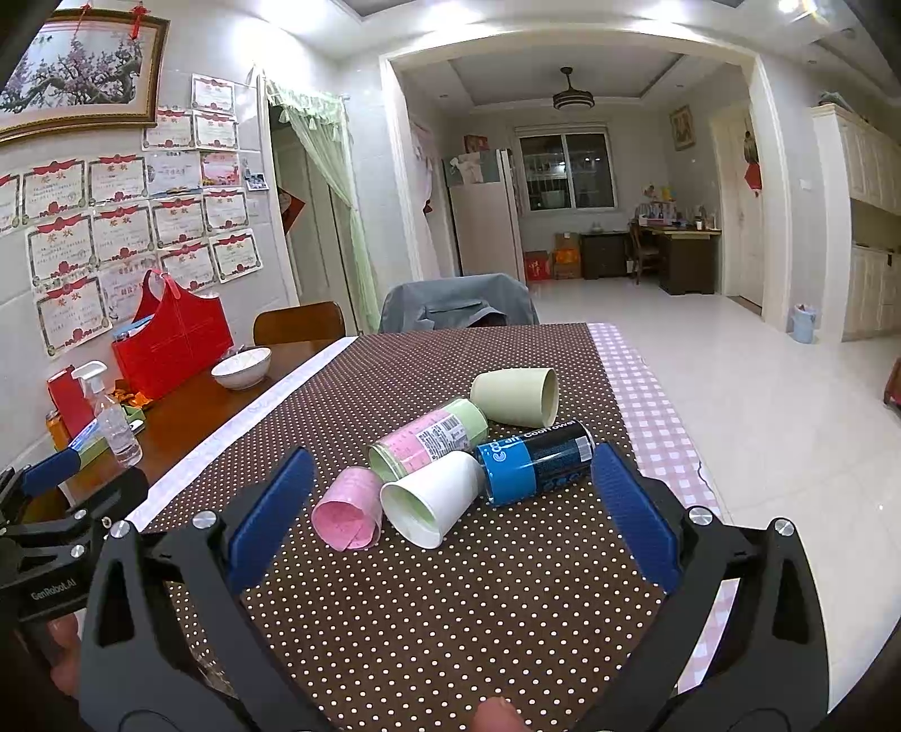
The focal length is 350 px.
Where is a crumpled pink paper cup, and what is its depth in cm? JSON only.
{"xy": [348, 510], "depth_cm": 29.0}
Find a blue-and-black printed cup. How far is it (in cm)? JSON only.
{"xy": [535, 462], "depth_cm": 30.7}
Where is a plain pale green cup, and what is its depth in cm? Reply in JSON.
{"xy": [516, 396], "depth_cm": 42.4}
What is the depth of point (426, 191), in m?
2.842
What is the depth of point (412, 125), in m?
2.636
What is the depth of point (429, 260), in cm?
280.1
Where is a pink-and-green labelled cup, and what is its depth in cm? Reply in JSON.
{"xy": [431, 442], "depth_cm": 36.2}
